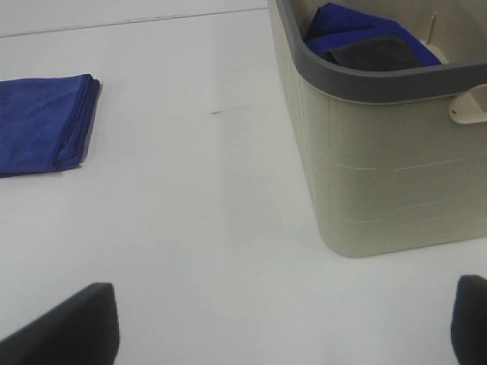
What's the straight-line gap from fingertip to the beige rectangular plastic basket at column 413, row 176? Answer in a sentence.
=> The gap from the gripper tips to the beige rectangular plastic basket at column 413, row 176 is around 8.6 inches.
